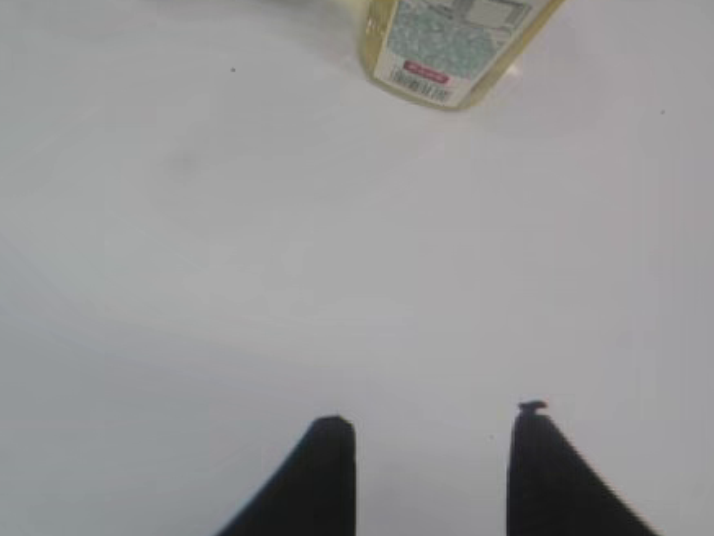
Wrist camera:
sensor-to-point at (191, 528) distance (m): 0.315
the point at (245, 85) observed depth (m): 0.334
the point at (381, 116) camera distance (m): 0.339
depth of the point at (343, 167) (m): 0.335
camera range to the point at (394, 170) (m): 0.338
the point at (339, 397) distance from viewpoint (m): 0.326
depth of the point at (469, 473) (m): 0.330
